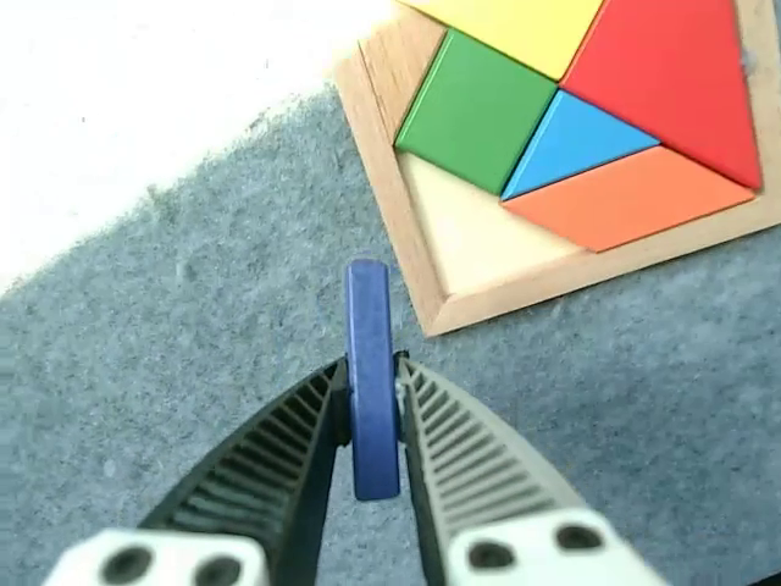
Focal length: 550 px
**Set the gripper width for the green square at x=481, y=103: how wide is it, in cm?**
3.5 centimetres

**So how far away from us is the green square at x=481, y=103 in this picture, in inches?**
6.3 inches

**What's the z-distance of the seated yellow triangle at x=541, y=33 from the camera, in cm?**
15.4 centimetres

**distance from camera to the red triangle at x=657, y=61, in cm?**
15.5 centimetres

